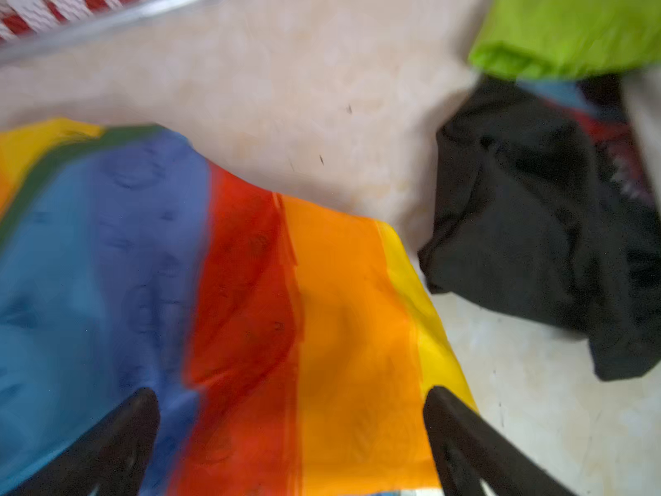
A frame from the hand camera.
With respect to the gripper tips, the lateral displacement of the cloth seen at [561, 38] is 19.7 centimeters to the right.
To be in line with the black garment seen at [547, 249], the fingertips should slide 15.8 centimeters to the right.
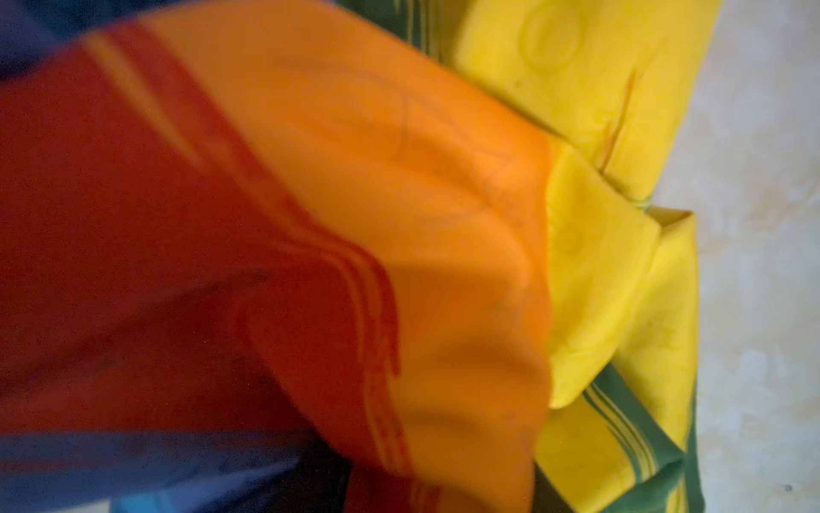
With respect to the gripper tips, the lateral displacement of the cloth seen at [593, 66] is 5.3 centimeters to the right.
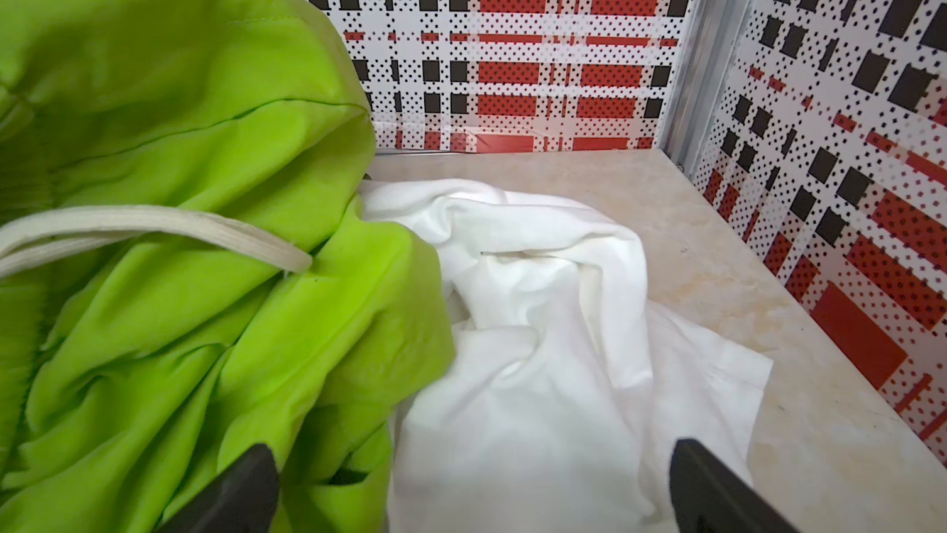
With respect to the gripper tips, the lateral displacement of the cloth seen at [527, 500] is 2.2 centimeters to the right.
